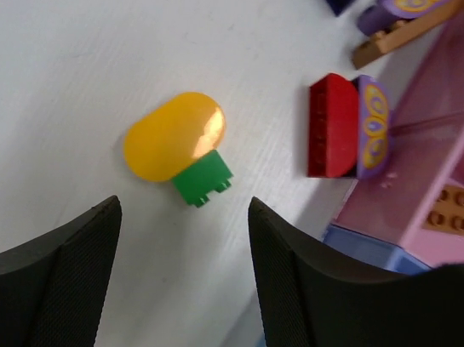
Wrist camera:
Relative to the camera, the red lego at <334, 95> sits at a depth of 0.20 meters.
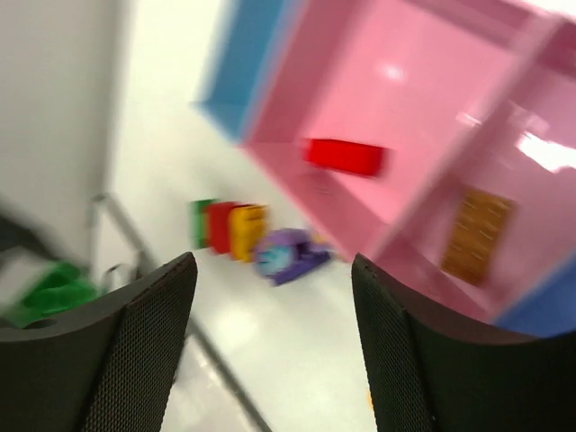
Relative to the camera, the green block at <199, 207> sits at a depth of 0.45 meters.
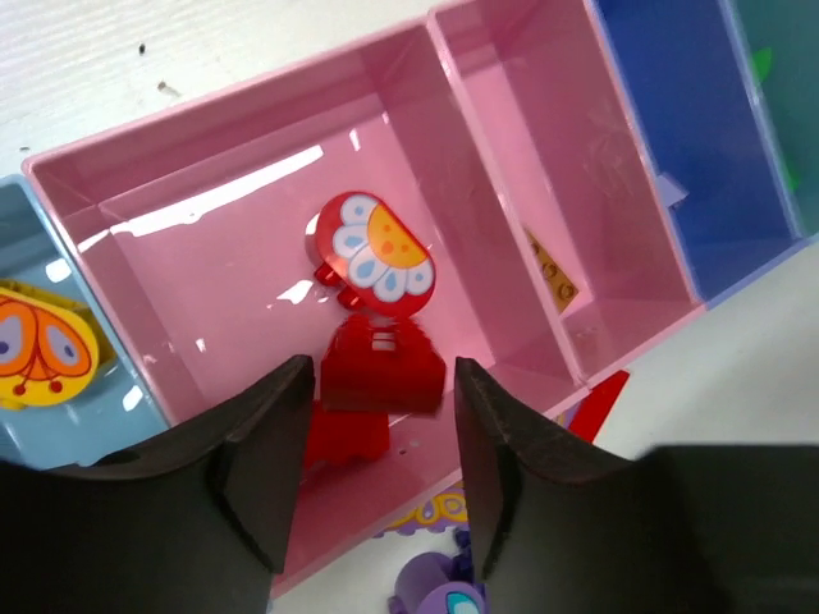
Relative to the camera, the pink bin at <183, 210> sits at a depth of 0.23 meters.
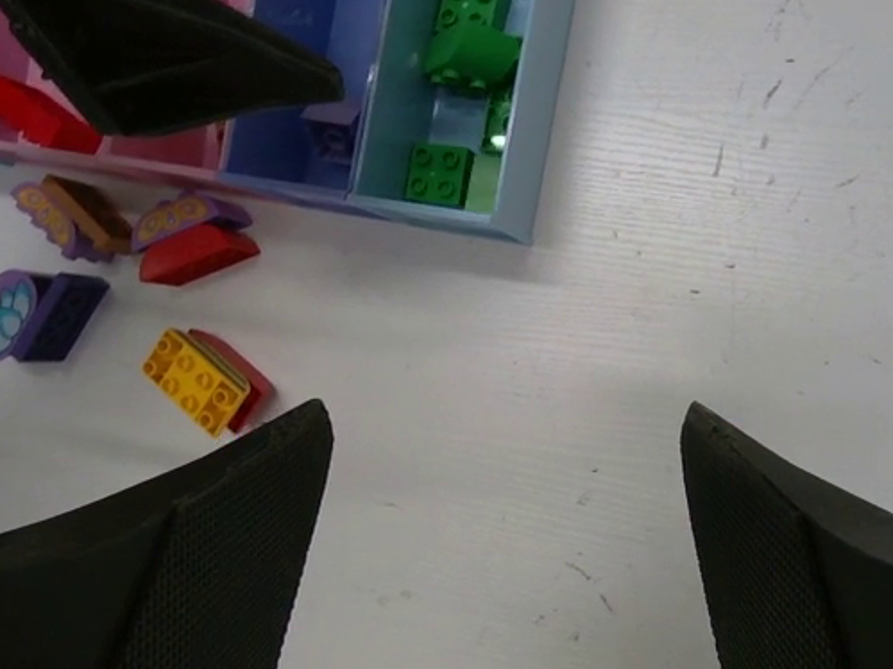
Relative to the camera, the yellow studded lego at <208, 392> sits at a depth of 0.39 meters.
